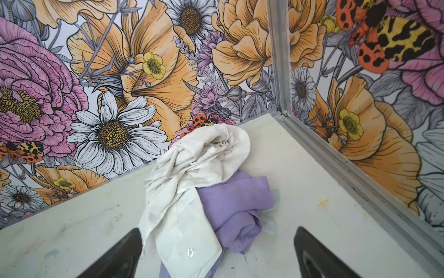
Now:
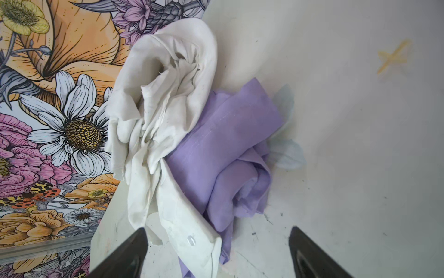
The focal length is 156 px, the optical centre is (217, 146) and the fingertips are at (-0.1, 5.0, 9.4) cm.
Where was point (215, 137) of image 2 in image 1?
[237, 193]
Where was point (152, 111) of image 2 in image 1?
[204, 159]
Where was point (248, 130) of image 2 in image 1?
[256, 199]
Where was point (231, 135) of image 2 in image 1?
[246, 197]
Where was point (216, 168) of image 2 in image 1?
[234, 209]
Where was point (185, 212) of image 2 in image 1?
[204, 227]
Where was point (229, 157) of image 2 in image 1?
[244, 207]
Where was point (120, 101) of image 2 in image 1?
[198, 146]
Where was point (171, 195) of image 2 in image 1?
[195, 212]
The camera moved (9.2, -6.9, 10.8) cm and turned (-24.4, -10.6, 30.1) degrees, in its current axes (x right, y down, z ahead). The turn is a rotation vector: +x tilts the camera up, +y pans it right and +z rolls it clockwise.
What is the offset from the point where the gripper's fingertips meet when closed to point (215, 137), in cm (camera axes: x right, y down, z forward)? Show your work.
Same point in image 1: (237, 193)
Lens distortion: small
With the camera's turn undone = (237, 193) rotated by (24.4, 10.6, -30.1) degrees = (270, 104)
Shift in x = 270 - 215 = 55 px
Pixels from centre = 270 - 217 = 53 px
Depth = (focal length * move right - pixels from centre * move ahead) / shift = (156 * 9.2 - 53 * 10.8) / 55 = (1435.2 - 572.4) / 55 = 862.8 / 55 = 15.7 cm
Right of the camera = (x - centre x) * depth / focal length = (215 - 217) * 15.7 / 156 = -0.2 cm
Down from the camera = (y - centre y) * depth / focal length = (137 - 146) * 15.7 / 156 = -0.9 cm
Offset = (right, down, depth) - fingertips = (-0.2, -0.9, 15.7) - (-0.1, 5.0, 9.4) = (-0.1, -5.9, 6.3) cm
Between the fingers? no
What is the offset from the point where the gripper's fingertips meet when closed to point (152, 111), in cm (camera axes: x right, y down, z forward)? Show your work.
Same point in image 1: (204, 159)
Lens distortion: small
With the camera's turn undone = (204, 159) rotated by (24.4, 10.6, -30.1) degrees = (223, 91)
Shift in x = 223 - 152 = 71 px
Pixels from centre = 223 - 217 = 6 px
Depth = (focal length * move right - pixels from centre * move ahead) / shift = (156 * 9.2 - 6 * 10.8) / 71 = (1435.2 - 64.8) / 71 = 1370.4 / 71 = 19.3 cm
Right of the camera ≈ -8.1 cm
Down from the camera ≈ -4.1 cm
Offset = (right, down, depth) - fingertips = (-8.1, -4.1, 19.3) - (-0.1, 5.0, 9.4) = (-8.0, -9.1, 9.9) cm
Between the fingers? no
